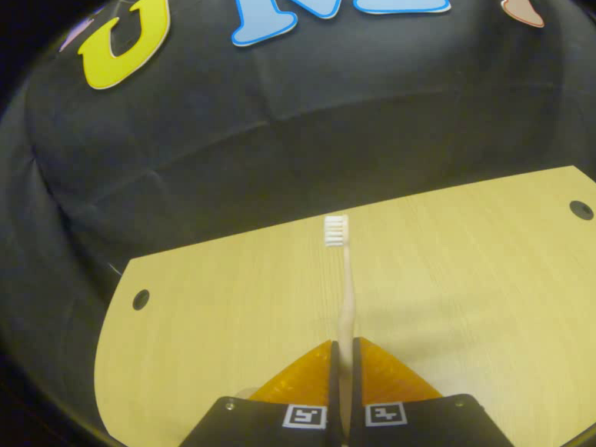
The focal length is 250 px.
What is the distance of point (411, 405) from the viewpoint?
5.8 cm

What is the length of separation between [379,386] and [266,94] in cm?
40.0

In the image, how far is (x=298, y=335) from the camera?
0.259 m

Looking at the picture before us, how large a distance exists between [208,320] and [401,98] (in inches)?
17.73

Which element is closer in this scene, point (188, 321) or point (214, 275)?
point (188, 321)

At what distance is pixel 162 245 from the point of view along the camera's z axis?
57.3cm

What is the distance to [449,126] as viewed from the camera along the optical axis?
322 mm

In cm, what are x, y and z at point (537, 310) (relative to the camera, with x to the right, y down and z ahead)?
(25.3, 9.9, 16.4)

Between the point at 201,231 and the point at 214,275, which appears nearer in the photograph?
the point at 214,275

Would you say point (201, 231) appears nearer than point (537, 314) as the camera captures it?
No

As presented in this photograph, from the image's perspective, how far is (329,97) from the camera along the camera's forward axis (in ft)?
1.074

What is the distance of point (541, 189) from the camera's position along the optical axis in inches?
11.42

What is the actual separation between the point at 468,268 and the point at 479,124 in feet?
0.901

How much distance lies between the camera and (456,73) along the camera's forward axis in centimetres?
26.1

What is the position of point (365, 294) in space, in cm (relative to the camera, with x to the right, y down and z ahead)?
(7.8, 9.2, 27.6)

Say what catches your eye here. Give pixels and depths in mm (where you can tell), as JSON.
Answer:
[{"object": "toothbrush", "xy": [347, 316]}, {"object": "black cloth wall", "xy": [313, 141], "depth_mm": 377}]

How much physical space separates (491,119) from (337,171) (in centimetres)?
28.9

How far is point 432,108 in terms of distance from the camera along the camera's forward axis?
309 mm
